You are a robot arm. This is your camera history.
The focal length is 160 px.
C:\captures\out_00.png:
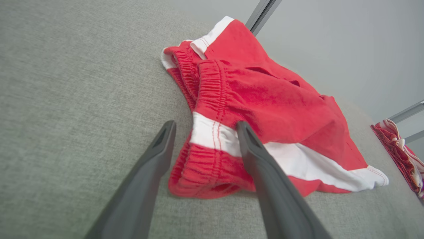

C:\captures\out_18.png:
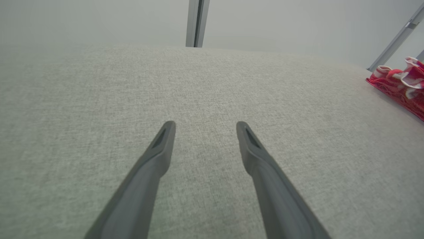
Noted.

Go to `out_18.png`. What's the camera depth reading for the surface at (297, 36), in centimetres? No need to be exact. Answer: 67cm
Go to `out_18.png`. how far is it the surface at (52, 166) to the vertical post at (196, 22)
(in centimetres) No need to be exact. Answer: 57cm
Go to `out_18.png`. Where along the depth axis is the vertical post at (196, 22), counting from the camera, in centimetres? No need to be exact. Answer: 55cm
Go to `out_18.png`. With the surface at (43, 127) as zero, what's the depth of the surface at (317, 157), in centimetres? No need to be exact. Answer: 2cm
